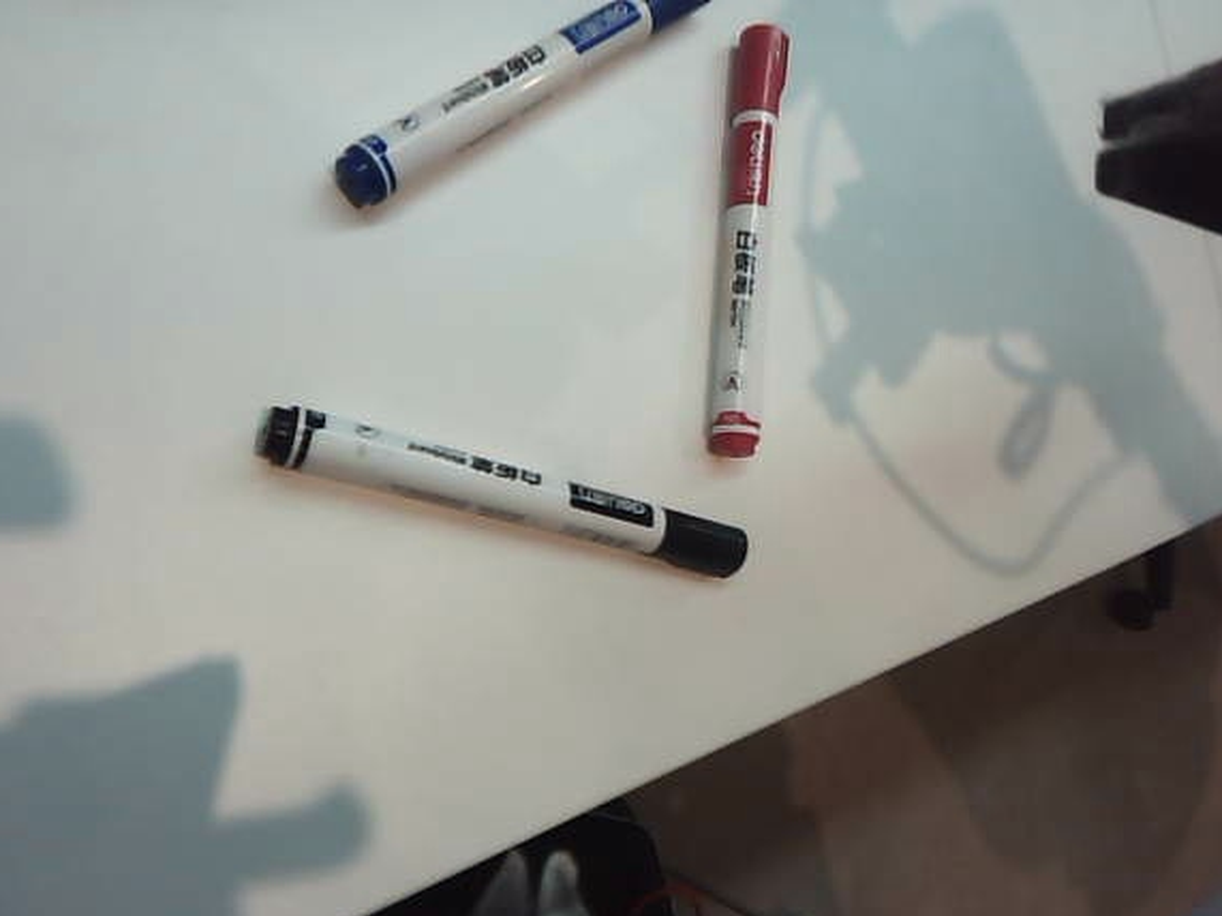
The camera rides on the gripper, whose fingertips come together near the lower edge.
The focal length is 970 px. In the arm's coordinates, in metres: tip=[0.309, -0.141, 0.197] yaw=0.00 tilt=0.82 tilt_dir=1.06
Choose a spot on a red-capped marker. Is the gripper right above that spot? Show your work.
Red-capped marker: at (765, 48)
Going straight down, the gripper lands at: (268, 772)
Gap right in the picture ≈ 0.131 m
Gap up in the picture ≈ 0.233 m
Picture right, in the arm's axes = (cos(yaw), sin(yaw)) = (cos(0.00), sin(0.00)) = (1.000, 0.000)
Picture up, in the arm's axes = (-sin(yaw), cos(yaw)) = (0.000, 1.000)
Move = gap right × picture right + gap up × picture up = 0.131 × (1.000, 0.000) + 0.233 × (0.000, 1.000) = (0.131, 0.233) m
New position = tip + move = (0.309, -0.141) + (0.131, 0.233) = (0.440, 0.092) m
Length of the move = √(0.131² + 0.233²) = 0.267 m
Lined up (within 0.02 m)? 0.267 ≥ 0.02, so no
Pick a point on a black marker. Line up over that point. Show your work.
Black marker: at (307, 439)
Going straight down, the gripper lands at: (268, 772)
Gap right in the picture ≈ -0.001 m
Gap up in the picture ≈ 0.081 m
Picture right, in the arm's axes = (cos(yaw), sin(yaw)) = (cos(0.00), sin(0.00)) = (1.000, 0.000)
Picture up, in the arm's axes = (-sin(yaw), cos(yaw)) = (0.000, 1.000)
Move = gap right × picture right + gap up × picture up = -0.001 × (1.000, 0.000) + 0.081 × (0.000, 1.000) = (-0.001, 0.081) m
New position = tip + move = (0.309, -0.141) + (-0.001, 0.081) = (0.308, -0.060) m
Length of the move = √((-0.001)² + 0.081²) = 0.081 m
Lined up to begin with (within 0.02 m)? 0.081 ≥ 0.02, so no
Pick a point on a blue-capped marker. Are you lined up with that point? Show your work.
Blue-capped marker: at (474, 108)
Going straight down, the gripper lands at: (268, 772)
Gap right in the picture ≈ 0.035 m
Gap up in the picture ≈ 0.181 m
Picture right, in the arm's axes = (cos(yaw), sin(yaw)) = (cos(0.00), sin(0.00)) = (1.000, 0.000)
Picture up, in the arm's axes = (-sin(yaw), cos(yaw)) = (0.000, 1.000)
Move = gap right × picture right + gap up × picture up = 0.035 × (1.000, 0.000) + 0.181 × (0.000, 1.000) = (0.035, 0.181) m
New position = tip + move = (0.309, -0.141) + (0.035, 0.181) = (0.344, 0.040) m
Length of the move = √(0.035² + 0.181²) = 0.184 m
Lined up (within 0.02 m)? 0.184 ≥ 0.02, so no
